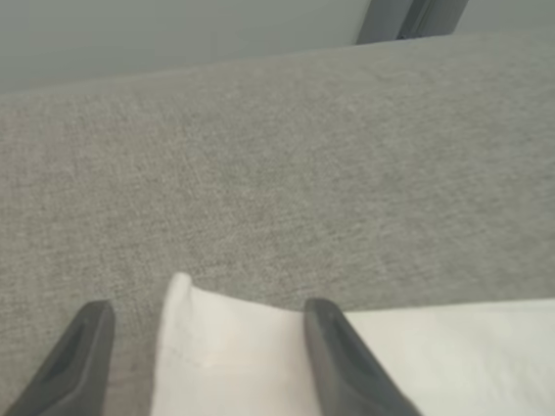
Depth estimate for the point at 200,140, please. I need it in centimeters. Leave out the unit.
Answer: 14.1
Of the point at 280,243 and the point at 361,164, which lies nearer to the camera?
Answer: point at 280,243
What's the distance from my viewpoint to the point at 122,184 in centimeters? Leave out the unit.
Answer: 12.5
What's the camera's distance to the point at 447,180 in centimeters? Leave out the unit.
Answer: 14.6
Report the depth value at the point at 314,353. I need it in centimeters. Leave out the unit.
Answer: 9.4
Could you estimate how far the point at 499,59 is from the camera in centimeters? Leave out the unit.
Answer: 19.9
Could you tell me how far apart the point at 447,180 and the point at 280,243 really are in centimeters? Leave out the unit.
Answer: 5.7
Measure the point at 361,164 to the point at 499,59, straight line. I need it in centimeters. Leave out the unit.
Answer: 9.1
